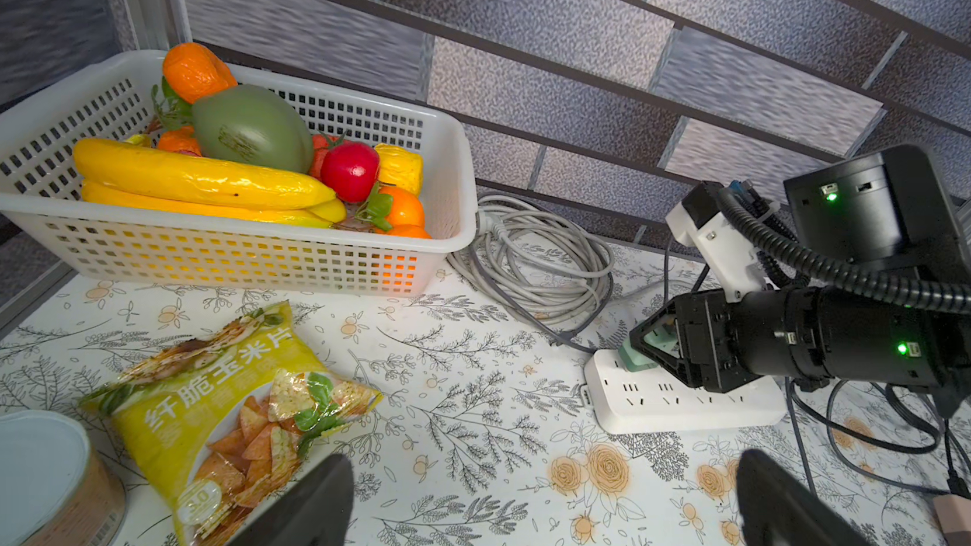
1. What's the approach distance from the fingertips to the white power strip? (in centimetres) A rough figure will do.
22 centimetres
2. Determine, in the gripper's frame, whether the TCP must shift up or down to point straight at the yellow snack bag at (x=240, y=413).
Down
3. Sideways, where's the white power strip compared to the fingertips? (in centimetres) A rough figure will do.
14 centimetres to the right
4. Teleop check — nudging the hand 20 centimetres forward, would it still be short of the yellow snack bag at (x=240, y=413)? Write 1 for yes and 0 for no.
0
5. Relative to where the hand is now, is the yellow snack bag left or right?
Left
